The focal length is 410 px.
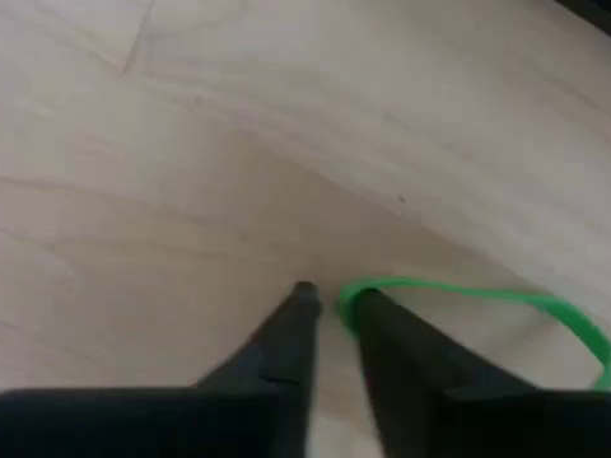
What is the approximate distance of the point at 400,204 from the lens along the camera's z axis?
0.102 m

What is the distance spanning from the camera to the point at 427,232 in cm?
10.4

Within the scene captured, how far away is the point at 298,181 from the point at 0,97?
0.068m

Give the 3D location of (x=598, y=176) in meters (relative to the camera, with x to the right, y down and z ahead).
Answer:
(0.075, -0.014, 0.106)

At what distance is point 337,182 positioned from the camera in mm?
100

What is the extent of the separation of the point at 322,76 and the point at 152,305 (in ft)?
0.224

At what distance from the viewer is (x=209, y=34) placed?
0.090 metres

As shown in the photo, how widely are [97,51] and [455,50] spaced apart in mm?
80

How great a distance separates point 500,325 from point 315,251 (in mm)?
55

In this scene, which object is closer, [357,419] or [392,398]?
[392,398]

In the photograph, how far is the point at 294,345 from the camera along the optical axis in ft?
0.232

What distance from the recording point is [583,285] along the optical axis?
112 millimetres

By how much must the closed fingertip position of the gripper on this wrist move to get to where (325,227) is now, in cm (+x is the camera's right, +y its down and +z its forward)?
(-0.4, -1.9, -0.8)

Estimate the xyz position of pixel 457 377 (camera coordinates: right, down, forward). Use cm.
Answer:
(2.3, 2.2, 6.2)

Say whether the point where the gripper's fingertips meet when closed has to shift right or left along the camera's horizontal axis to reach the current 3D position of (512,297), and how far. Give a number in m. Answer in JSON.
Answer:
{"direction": "right", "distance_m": 0.046}

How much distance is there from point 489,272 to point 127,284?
92mm

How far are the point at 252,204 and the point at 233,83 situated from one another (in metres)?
0.028

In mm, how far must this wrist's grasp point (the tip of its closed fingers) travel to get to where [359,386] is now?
24

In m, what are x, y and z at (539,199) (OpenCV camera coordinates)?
(0.059, -0.008, 0.106)

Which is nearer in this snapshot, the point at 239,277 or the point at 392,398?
the point at 392,398

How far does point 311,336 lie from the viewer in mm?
76

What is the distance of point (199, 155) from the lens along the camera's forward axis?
9.5 cm

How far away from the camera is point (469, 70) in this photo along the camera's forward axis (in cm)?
9.7

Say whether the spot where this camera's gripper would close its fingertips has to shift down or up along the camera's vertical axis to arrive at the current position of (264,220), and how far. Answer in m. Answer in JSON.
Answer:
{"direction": "up", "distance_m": 0.021}

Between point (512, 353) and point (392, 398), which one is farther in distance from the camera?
point (512, 353)
